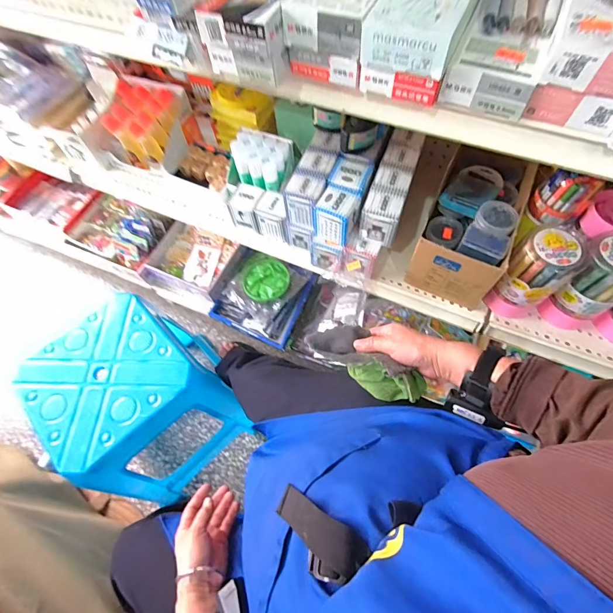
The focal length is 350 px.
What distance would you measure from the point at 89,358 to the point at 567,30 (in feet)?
2.718

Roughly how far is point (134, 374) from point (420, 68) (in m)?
0.669

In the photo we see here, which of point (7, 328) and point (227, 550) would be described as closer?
point (227, 550)

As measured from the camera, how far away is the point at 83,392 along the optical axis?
0.665 m

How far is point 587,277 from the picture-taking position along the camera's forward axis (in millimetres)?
482

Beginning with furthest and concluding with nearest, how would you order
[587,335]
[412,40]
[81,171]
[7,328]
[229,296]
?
[7,328] → [229,296] → [81,171] → [587,335] → [412,40]

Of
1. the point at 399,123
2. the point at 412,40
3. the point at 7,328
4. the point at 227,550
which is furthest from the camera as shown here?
the point at 7,328

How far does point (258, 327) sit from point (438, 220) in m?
0.630

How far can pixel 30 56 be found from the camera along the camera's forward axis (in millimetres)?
822

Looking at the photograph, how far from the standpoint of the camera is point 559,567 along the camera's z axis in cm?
15.9

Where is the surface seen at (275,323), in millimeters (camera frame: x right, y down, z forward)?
(-91, 49, 1030)

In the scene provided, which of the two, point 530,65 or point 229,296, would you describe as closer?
point 530,65

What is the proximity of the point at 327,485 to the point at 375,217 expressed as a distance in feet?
1.187

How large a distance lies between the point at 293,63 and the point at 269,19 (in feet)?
0.162

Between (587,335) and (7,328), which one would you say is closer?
(587,335)

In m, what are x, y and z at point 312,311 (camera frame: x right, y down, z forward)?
(0.019, 0.015, 1.049)

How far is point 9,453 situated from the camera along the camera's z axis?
1.038 m

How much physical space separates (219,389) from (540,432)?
63.5 centimetres

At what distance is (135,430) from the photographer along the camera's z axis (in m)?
0.634

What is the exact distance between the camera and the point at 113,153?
75.8cm

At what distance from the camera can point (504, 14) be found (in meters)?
0.304

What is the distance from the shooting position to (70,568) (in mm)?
666

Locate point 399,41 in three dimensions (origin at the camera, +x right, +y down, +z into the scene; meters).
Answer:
(0.074, -0.209, 0.274)
